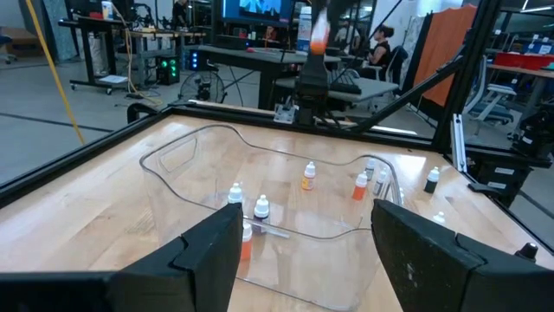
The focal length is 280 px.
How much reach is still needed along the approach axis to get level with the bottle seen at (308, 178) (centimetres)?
Close to 36.4 centimetres.
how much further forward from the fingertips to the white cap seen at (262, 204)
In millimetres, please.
214 millimetres forward.
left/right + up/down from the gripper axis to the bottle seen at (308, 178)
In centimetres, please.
The alignment correction needed for the bottle seen at (308, 178) in gripper coordinates is 4.1 centimetres to the right and 14.8 centimetres down.
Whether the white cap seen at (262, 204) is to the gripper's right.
no
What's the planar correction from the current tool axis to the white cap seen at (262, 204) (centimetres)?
Go 3.2 centimetres to the left and 11.7 centimetres down.
